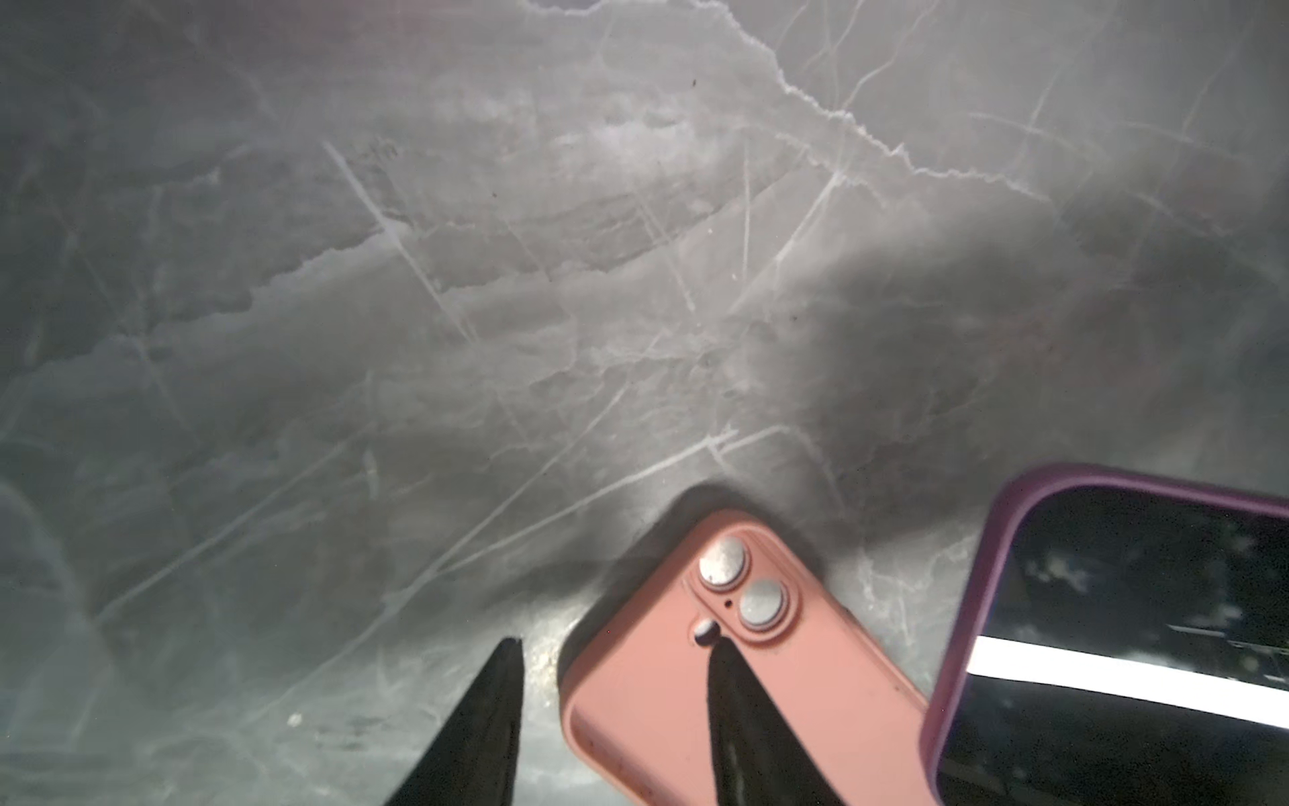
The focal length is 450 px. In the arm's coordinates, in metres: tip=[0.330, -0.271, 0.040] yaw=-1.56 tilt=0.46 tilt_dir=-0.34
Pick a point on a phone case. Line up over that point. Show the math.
Phone case: at (633, 692)
Going straight down, the gripper lands at: (596, 603)
Offset right in the image ≈ 0.011 m
Offset up in the image ≈ -0.025 m
Image right, in the arm's axes = (cos(yaw), sin(yaw)) = (cos(-1.56), sin(-1.56)) = (0.011, -1.000)
Image up, in the arm's axes = (-sin(yaw), cos(yaw)) = (1.000, 0.011)
Move = offset right × image right + offset up × image up = 0.011 × (0.011, -1.000) + (-0.025) × (1.000, 0.011) = (-0.025, -0.011) m
Goal = tip + move = (0.330, -0.271) + (-0.025, -0.011) = (0.305, -0.282) m
Length of the move = √((-0.025)² + (-0.011)²) = 0.027 m
Lined up already (within 0.02 m)? 0.027 ≥ 0.02, so no
